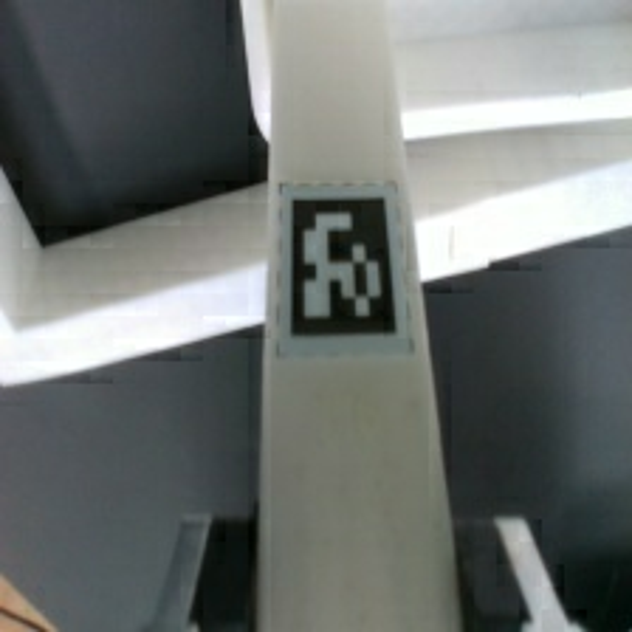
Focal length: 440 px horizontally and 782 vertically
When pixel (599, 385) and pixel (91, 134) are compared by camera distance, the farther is pixel (599, 385).
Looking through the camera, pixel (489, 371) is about 26.7 cm away.
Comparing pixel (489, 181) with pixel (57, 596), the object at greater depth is pixel (57, 596).
